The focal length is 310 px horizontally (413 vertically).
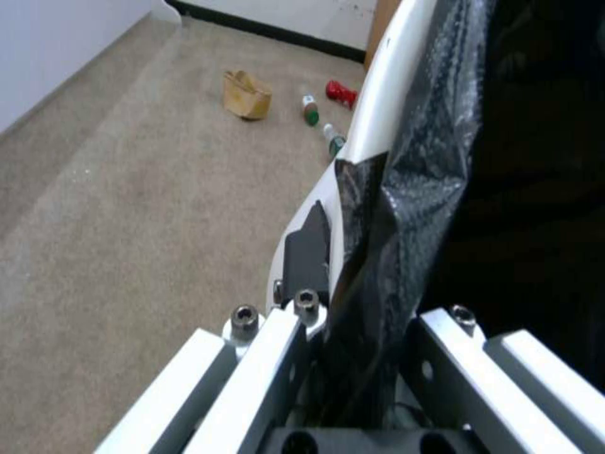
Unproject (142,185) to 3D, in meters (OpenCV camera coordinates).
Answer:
(-0.359, -0.068, 0.685)

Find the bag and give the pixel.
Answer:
[404, 208]

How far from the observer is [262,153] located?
87.3 cm

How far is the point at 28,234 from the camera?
0.543m

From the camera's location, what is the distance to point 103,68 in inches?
38.84

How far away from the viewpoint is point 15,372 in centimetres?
40.8

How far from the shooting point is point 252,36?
4.950 feet

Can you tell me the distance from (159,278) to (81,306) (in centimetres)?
11.8

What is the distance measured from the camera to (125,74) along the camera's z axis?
0.998 meters

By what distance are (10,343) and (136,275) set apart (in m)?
0.173

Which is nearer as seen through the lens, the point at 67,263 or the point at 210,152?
the point at 67,263

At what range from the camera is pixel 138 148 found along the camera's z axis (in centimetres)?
76.7

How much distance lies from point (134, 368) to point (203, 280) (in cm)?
15.7

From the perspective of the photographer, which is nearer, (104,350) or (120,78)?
(104,350)

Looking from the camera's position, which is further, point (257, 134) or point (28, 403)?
point (257, 134)

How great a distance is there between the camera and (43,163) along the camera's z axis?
0.659 m

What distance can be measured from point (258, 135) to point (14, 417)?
714mm

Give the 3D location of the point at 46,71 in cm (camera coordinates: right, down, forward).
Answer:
(-65.5, -29.5, 77.8)
